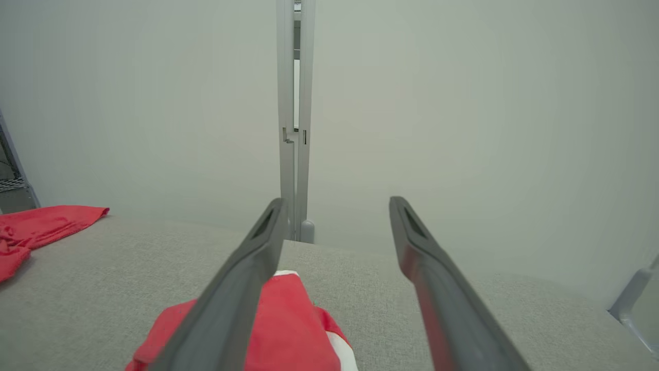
Query: Is the spot at pixel (163, 215) less than 2 m out from the lens? Return a boolean.
Result: True
Query: Find the depth of the spot at pixel (209, 35). [m] Round it.
Result: ~0.59 m
Query: Find the distance between the spot at pixel (163, 215) and the spot at pixel (590, 270). [m] Round it.
Result: ~1.24 m
Query: Determine the distance from the spot at pixel (209, 35) to the spot at pixel (488, 290). [m] Round it.
Result: ~0.76 m
Query: What's the front-to-back distance from the spot at pixel (590, 270) to the spot at pixel (157, 204), relative to the camera, in m? Round it.
Result: ~0.16 m
Query: In this picture, how far from the camera is the spot at pixel (238, 350), in m? Round it.
Result: ~0.06 m
Query: Would the spot at pixel (488, 290) be more than 0.16 m from the camera in this shot? Return a boolean.
Result: True
